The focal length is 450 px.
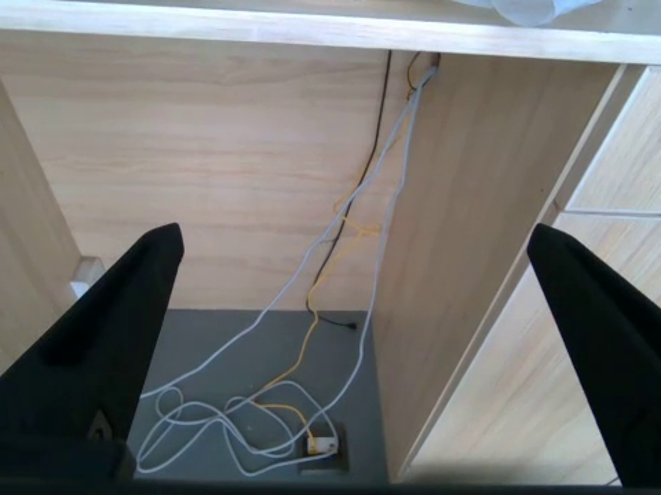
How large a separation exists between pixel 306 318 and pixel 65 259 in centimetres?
59.8

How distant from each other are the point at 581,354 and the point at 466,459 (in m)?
0.82

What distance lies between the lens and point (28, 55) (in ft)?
2.56

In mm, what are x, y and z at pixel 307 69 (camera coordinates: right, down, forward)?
(-39, -310, 809)

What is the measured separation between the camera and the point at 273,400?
1101mm

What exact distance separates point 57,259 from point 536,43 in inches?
40.31

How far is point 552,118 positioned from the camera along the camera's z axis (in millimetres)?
405

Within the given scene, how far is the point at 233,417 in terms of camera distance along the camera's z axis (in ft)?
3.53

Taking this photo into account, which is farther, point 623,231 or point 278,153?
point 278,153

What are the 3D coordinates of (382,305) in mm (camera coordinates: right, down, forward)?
(127, 145, 1113)

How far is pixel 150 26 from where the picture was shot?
0.28 m

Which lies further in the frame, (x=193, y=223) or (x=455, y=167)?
(x=193, y=223)

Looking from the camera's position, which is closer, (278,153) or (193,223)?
(278,153)

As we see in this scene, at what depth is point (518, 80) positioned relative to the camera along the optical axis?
47.8 centimetres

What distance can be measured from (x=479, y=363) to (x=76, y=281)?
3.020 feet

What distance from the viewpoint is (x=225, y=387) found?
1118 mm

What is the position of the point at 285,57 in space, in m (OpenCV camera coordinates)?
(-0.076, -0.326, 0.795)

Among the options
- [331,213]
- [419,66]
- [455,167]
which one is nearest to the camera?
[455,167]

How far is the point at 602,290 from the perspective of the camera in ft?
0.32

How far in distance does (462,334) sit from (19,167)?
0.85 meters

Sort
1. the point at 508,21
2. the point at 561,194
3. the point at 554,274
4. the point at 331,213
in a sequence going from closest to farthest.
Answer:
the point at 554,274
the point at 508,21
the point at 561,194
the point at 331,213

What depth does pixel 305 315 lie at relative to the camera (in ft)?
4.10

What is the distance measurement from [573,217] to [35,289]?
3.165 feet
